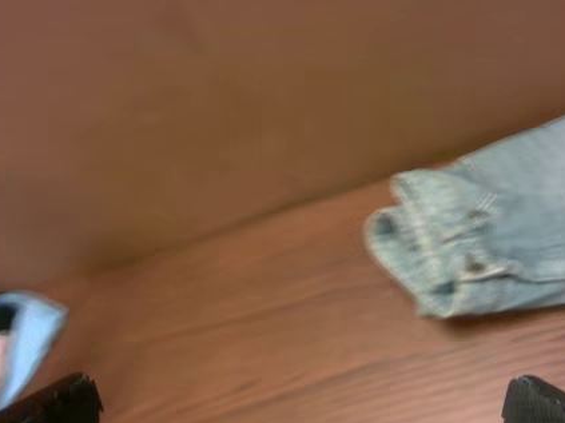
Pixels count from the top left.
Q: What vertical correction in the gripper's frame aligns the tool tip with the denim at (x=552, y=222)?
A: 9.0 centimeters down
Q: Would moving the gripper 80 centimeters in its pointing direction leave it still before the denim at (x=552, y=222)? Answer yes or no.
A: No
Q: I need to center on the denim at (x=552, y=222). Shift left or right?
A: Right
